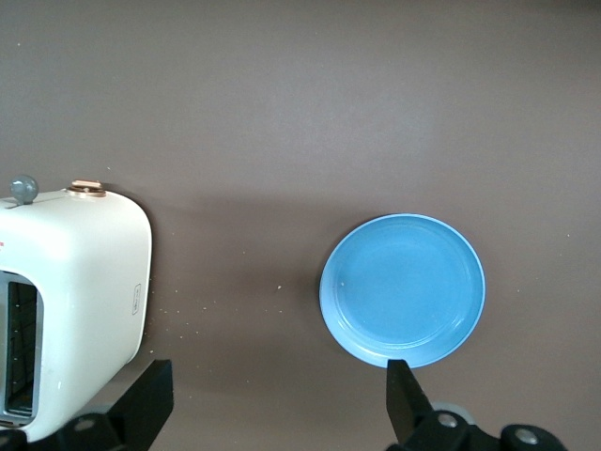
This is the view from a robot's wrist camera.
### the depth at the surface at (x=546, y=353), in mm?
475mm

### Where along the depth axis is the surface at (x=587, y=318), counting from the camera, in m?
0.464m

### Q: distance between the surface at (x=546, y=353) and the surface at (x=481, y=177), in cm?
25.3cm

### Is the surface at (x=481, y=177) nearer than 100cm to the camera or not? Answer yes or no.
yes

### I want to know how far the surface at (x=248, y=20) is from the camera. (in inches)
16.2in

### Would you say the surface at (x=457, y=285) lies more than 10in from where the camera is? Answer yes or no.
yes

